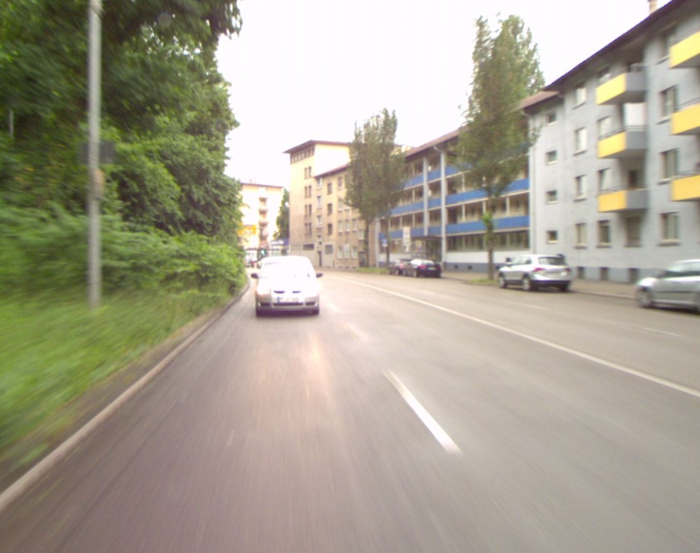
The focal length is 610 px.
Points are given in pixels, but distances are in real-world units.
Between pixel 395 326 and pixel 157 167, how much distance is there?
985 cm

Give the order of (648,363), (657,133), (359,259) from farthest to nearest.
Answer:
(359,259) > (657,133) > (648,363)

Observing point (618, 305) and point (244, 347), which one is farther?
point (618, 305)

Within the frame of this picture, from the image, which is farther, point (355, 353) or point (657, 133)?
point (657, 133)

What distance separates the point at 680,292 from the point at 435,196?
45601mm

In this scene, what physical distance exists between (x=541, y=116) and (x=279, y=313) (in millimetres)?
33471

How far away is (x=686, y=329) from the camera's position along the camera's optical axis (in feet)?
51.8

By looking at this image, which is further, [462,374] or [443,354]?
[443,354]

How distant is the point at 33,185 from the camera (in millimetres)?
12719

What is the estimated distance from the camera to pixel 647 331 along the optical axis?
1459 cm

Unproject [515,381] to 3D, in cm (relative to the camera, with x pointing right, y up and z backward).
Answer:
(224, -143, -872)

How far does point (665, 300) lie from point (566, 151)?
80.2ft

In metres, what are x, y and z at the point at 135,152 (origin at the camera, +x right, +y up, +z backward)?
(-6.89, 3.95, -18.54)

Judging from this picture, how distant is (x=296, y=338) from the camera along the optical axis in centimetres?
1317

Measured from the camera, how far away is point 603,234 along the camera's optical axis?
34.1 meters

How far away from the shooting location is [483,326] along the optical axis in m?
15.3

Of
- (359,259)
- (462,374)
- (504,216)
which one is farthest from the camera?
(359,259)

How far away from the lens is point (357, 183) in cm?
6383

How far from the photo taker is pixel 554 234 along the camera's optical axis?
4200 centimetres

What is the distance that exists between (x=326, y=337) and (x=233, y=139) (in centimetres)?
4339

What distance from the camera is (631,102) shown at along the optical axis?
99.6 ft

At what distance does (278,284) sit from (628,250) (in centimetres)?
2198

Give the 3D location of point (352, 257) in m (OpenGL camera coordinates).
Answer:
(-0.01, 2.45, -77.27)
